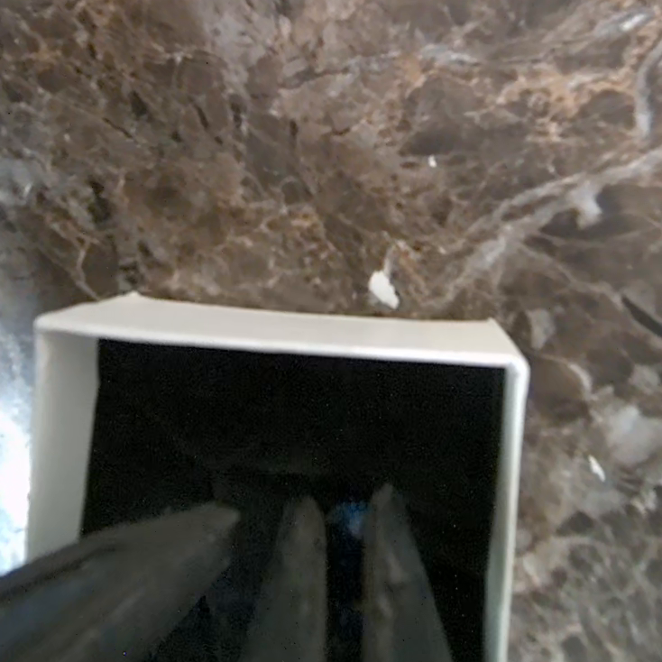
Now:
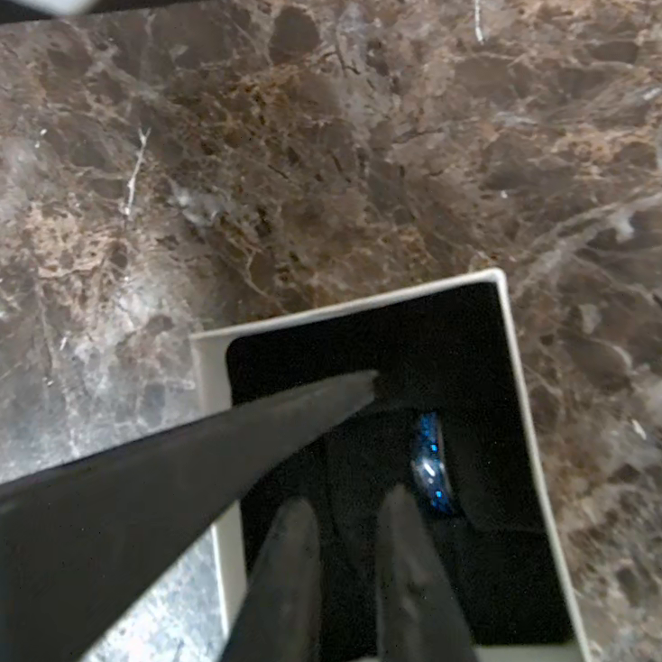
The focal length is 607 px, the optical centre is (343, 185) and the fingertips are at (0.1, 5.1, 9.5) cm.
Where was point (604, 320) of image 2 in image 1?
[559, 331]
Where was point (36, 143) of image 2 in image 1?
out of view
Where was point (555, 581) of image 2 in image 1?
out of view
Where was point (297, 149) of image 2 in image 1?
[144, 95]
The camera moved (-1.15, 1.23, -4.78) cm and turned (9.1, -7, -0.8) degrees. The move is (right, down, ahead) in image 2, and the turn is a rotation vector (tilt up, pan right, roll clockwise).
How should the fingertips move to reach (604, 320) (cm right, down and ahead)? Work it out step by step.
In image 1: (559, 331)
Lens distortion: small
With the camera's turn undone = (559, 331) rotated by (-9.1, 7, 0.8) degrees = (659, 454)
Shift in y = 454 - 320 = 134 px
Pixels from centre = 454 - 185 = 269 px
Depth = (focal length * move down - pixels from centre * move ahead) / shift = (607 * 1.23 - 269 * (-4.78)) / 134 = (746.61 - (-1285.82)) / 134 = 2032.43 / 134 = 15.2 cm
Right of the camera: about 6.6 cm
Down from the camera: about 3.2 cm
From the fingertips = (right, down, depth) - fingertips = (6.6, 3.2, 15.2) - (0.1, 5.1, 9.5) = (6.5, -1.9, 5.7) cm
Would closing now pinch that exact spot? no
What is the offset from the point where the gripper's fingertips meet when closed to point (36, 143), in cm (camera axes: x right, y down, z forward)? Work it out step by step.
In image 1: out of view, so can't triangulate
Depth: about 19.5 cm
Right of the camera = (x - centre x) * depth / focal length = (36 - 343) * 19.5 / 607 = -9.9 cm
Down from the camera = (y - centre y) * depth / focal length = (143 - 185) * 19.5 / 607 = -1.3 cm
From the fingertips = (right, down, depth) - fingertips = (-9.9, -1.3, 19.5) - (0.1, 5.1, 9.5) = (-10.0, -6.4, 10.0) cm
Would closing now pinch that exact spot? no
